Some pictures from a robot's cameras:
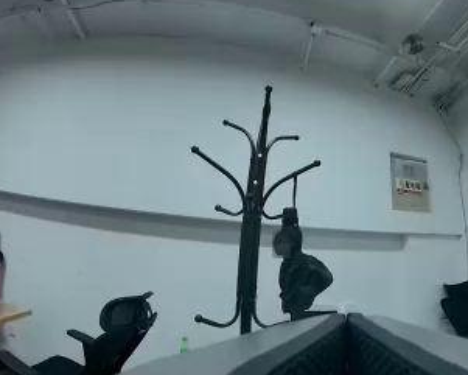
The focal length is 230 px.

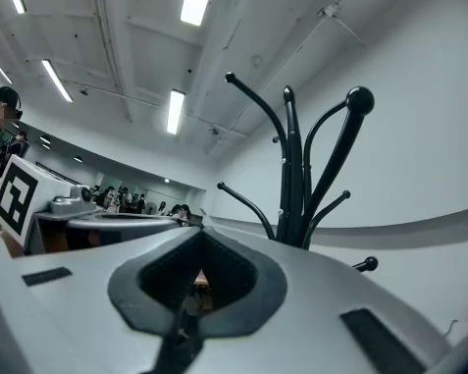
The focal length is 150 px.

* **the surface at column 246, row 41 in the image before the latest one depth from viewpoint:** 2.09 m
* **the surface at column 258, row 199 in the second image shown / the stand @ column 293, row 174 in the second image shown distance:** 1.78 m
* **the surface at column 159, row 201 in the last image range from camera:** 4.18 m
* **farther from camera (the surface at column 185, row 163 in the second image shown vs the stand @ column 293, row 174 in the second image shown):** the surface at column 185, row 163 in the second image shown
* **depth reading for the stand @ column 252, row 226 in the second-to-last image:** 0.69 m
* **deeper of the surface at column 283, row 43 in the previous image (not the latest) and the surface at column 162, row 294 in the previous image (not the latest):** the surface at column 283, row 43 in the previous image (not the latest)
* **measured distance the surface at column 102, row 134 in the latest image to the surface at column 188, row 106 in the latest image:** 2.65 m
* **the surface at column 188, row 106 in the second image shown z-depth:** 2.33 m
